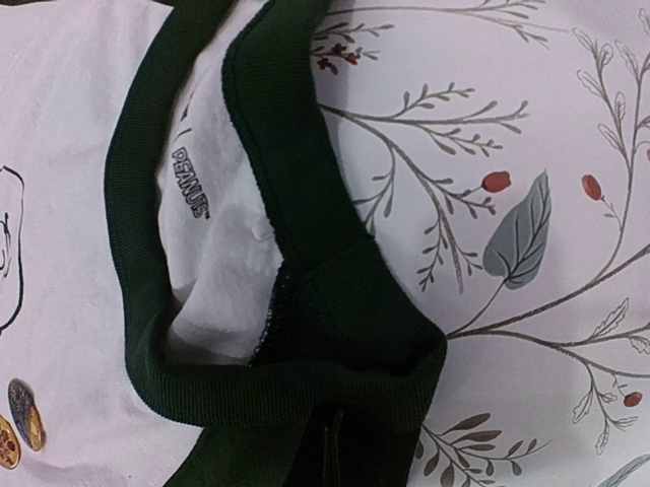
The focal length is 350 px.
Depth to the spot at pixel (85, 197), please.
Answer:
about 11.2 cm
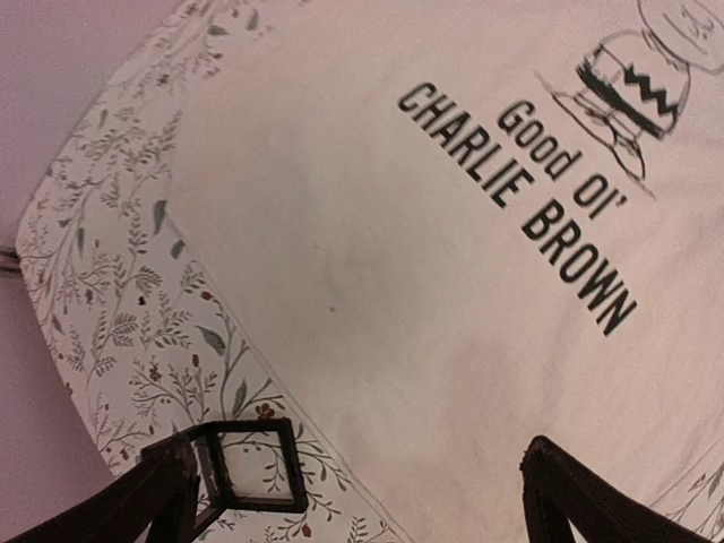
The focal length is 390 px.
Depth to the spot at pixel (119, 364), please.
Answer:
about 28.9 cm
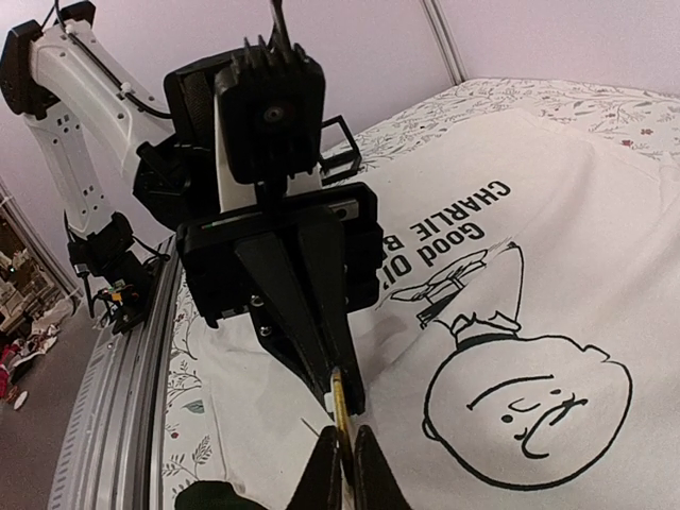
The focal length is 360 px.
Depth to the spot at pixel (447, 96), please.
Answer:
about 68.2 cm
